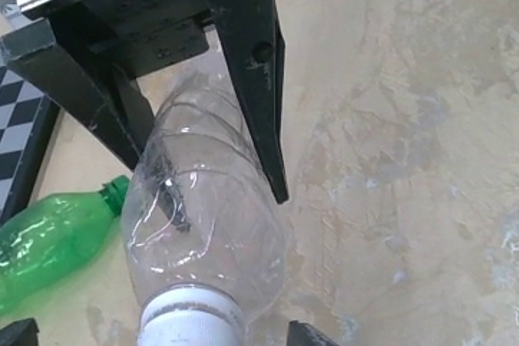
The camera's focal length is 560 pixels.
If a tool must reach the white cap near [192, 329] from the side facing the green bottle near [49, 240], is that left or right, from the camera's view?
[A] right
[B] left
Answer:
B
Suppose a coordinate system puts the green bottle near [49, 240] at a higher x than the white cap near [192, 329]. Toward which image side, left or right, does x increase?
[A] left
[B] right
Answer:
A
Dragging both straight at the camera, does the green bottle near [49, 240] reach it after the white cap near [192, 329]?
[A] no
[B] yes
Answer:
B
